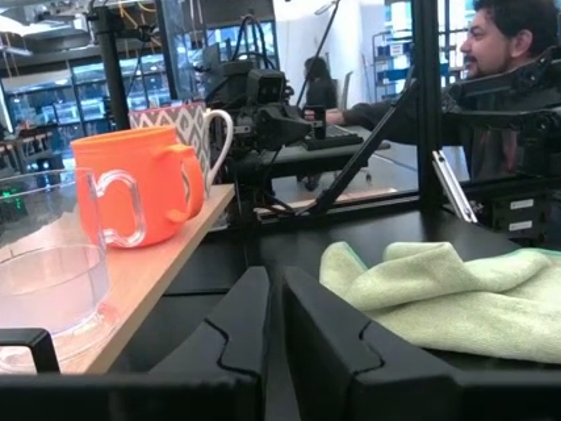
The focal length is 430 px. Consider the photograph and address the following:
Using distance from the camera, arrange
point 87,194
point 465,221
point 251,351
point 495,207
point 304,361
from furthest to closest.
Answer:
point 495,207 → point 465,221 → point 87,194 → point 304,361 → point 251,351

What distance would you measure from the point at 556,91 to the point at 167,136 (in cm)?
79.6

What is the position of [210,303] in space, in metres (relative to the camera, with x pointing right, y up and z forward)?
(-0.092, -0.121, 0.549)

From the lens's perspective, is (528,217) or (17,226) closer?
(17,226)

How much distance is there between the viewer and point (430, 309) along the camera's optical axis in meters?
0.43

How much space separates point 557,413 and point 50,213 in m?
0.20

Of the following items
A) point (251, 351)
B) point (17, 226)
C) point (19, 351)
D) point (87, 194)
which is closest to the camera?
point (251, 351)

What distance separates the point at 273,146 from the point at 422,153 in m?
0.34

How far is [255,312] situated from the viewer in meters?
0.08

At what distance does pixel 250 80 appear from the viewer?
63.7 cm

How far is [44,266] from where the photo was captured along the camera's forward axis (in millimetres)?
188

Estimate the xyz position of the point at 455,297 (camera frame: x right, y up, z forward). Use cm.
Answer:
(17.2, -8.7, 44.0)

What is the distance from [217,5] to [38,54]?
6.708ft

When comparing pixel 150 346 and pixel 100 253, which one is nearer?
pixel 100 253

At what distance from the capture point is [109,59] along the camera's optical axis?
1.22 m

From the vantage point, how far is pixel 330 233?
0.75m

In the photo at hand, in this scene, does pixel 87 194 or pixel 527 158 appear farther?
pixel 527 158

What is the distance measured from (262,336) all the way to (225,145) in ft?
1.64

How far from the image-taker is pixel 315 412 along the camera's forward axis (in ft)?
0.26

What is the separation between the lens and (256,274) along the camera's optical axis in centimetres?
10.0

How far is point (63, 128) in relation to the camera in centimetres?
460.7

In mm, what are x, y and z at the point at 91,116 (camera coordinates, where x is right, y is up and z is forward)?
(-2161, 1075, 4655)

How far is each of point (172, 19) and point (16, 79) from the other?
154.31 inches
